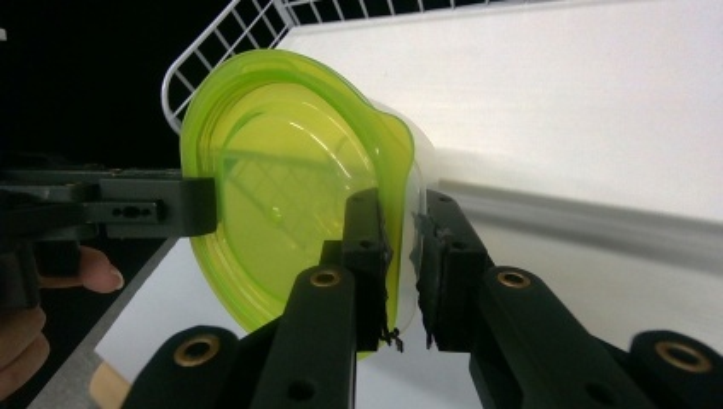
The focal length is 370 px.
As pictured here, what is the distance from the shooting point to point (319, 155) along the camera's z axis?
0.414 ft

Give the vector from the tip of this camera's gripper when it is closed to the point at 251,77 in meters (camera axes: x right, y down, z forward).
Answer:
(-0.048, -0.054, 0.019)

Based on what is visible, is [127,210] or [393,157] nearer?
[393,157]

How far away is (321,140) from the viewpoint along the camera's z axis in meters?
0.12

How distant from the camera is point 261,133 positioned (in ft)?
0.47

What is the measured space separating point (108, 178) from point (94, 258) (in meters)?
0.04

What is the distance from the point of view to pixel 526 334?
5.7cm

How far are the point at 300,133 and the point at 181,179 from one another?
54 millimetres

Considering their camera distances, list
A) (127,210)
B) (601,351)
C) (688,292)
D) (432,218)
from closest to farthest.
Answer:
(601,351)
(432,218)
(127,210)
(688,292)

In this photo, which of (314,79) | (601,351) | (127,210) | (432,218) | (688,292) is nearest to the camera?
(601,351)

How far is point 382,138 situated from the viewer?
0.336 ft

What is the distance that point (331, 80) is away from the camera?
0.11 metres

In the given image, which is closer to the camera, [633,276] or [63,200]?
[63,200]

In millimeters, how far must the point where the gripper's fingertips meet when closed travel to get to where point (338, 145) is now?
33

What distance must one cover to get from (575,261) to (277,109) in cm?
29.2

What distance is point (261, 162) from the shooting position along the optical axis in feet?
0.47

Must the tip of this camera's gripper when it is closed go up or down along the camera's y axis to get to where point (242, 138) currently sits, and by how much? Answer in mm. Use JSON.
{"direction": "up", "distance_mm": 35}

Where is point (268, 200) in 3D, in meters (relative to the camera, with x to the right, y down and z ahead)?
(-0.035, -0.002, 0.144)

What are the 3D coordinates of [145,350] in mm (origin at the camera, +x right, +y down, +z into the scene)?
(-266, 180, 456)

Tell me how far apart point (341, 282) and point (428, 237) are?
1.03 inches

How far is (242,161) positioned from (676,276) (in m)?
0.33

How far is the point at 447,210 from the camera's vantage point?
0.308 feet

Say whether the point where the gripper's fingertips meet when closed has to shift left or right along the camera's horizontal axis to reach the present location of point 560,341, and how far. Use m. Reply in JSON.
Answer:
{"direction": "right", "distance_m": 0.021}

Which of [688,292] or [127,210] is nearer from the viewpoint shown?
[127,210]

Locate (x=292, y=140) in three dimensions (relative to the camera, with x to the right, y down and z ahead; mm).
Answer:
(-24, -23, 133)

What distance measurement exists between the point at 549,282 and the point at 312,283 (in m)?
0.30

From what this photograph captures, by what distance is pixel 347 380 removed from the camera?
0.162 feet
